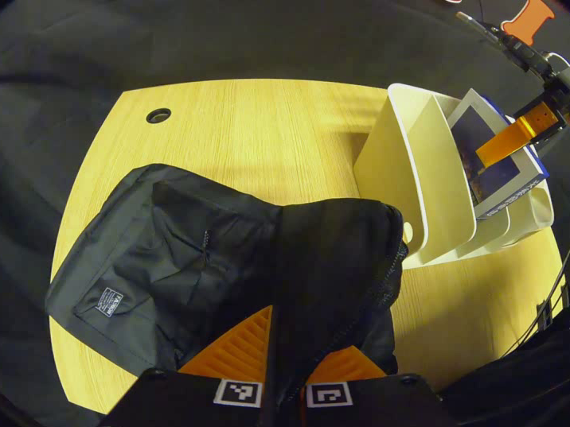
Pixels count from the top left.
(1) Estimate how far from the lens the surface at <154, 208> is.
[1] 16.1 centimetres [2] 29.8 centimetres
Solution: [2] 29.8 centimetres
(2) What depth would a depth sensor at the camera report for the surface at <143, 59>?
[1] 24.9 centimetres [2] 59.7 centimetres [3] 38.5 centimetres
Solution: [3] 38.5 centimetres
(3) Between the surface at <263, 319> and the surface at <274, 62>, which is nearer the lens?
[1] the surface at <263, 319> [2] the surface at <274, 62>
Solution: [1] the surface at <263, 319>
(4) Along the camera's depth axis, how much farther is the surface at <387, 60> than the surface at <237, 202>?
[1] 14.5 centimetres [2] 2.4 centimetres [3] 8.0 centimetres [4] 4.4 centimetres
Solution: [1] 14.5 centimetres
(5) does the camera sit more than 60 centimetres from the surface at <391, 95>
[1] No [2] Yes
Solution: [1] No
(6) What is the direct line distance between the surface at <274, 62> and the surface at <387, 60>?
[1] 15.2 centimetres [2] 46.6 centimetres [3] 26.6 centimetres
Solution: [3] 26.6 centimetres
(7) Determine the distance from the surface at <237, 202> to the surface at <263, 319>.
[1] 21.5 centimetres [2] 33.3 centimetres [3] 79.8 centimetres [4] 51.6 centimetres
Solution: [1] 21.5 centimetres
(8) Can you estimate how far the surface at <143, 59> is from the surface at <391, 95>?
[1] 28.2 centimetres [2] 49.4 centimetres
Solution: [2] 49.4 centimetres
